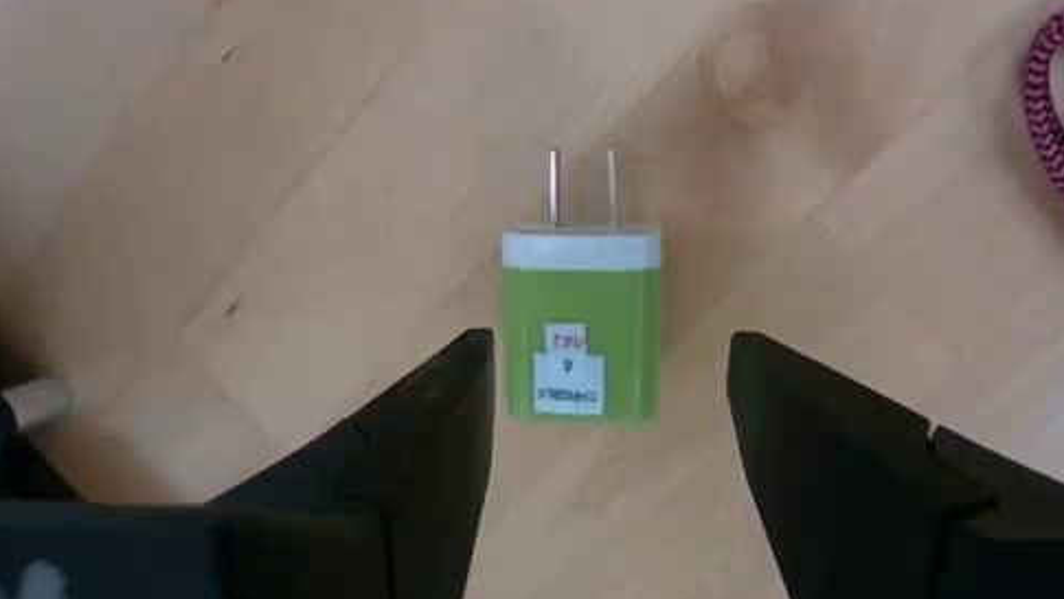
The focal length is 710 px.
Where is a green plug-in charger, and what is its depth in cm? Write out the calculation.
Position in the image: (580, 273)
Edge pixels: (503, 285), (661, 285)
Size in the image = 661 - 503 = 158 px
Real size ≈ 2.9 cm
Depth = focal length * real size / size in the image = 710 * 2.9 / 158 = 13.0 cm
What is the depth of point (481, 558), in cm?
17.3
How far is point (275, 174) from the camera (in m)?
0.172
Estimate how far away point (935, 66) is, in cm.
15.0
